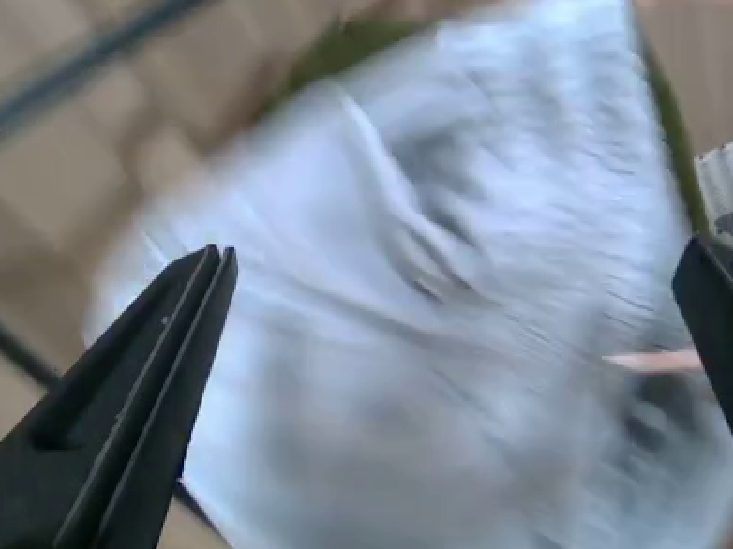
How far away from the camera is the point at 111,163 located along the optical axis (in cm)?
67.2

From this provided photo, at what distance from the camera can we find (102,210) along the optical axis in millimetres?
706

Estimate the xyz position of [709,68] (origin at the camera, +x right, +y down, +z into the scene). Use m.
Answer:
(0.655, -0.394, 1.127)

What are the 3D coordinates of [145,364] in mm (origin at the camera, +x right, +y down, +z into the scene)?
(-37, 15, 105)

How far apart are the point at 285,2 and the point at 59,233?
36.3 cm

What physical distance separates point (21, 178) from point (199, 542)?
586 mm

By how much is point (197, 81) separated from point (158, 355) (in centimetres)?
64.8

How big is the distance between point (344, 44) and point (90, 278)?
0.407 m

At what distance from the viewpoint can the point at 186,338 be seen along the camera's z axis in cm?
11.7

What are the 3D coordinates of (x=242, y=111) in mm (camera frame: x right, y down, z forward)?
(-140, -188, 724)

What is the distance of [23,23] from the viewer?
21.71 inches

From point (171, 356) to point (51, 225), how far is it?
0.675 m

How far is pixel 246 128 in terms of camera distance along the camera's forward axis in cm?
73.5

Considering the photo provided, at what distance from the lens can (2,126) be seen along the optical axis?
17.87 inches

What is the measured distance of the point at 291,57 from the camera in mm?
713

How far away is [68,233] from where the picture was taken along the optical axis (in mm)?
713

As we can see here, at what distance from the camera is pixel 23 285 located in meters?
0.689

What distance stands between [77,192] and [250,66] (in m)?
0.232
